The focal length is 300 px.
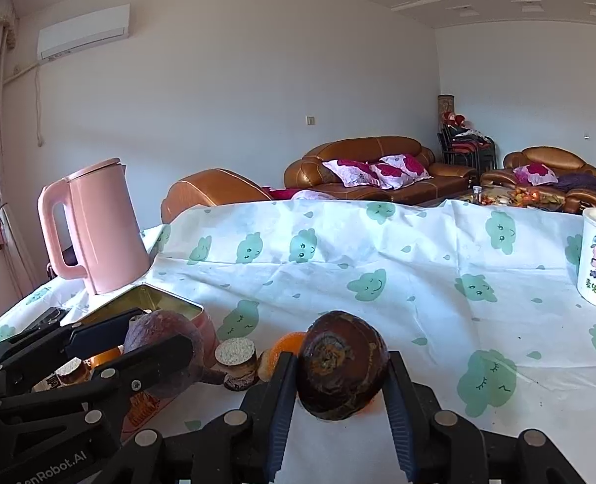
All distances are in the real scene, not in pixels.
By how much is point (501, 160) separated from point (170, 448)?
4602 millimetres

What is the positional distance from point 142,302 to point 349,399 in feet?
1.044

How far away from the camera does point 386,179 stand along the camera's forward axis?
8.645 feet

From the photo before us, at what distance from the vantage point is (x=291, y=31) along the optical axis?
2.591 meters

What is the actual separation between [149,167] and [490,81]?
4322mm

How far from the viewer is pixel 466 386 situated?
16.8 centimetres

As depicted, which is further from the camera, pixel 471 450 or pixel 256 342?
pixel 256 342

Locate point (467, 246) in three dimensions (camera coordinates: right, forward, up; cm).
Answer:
(21.9, 35.1, -0.1)

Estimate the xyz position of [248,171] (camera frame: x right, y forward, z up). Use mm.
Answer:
(-460, 2706, 651)

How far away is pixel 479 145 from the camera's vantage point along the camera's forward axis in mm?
3318

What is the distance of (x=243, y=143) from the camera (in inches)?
103.44

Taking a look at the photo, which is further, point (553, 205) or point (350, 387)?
point (553, 205)

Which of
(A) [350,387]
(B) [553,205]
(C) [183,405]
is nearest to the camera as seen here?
(A) [350,387]

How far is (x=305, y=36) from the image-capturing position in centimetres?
268.7

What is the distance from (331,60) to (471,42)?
236.0 cm

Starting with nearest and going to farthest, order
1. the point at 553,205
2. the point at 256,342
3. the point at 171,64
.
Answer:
the point at 256,342
the point at 553,205
the point at 171,64

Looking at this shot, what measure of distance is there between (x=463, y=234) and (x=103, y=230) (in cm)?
54.9

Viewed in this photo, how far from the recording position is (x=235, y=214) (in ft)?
1.738

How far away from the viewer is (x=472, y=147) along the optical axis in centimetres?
333.9

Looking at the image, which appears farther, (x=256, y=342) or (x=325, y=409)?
(x=256, y=342)

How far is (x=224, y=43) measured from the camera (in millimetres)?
2292

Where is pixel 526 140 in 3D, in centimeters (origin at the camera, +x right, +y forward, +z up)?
(295.6, 305.2, 150.6)

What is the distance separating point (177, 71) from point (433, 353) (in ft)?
9.000
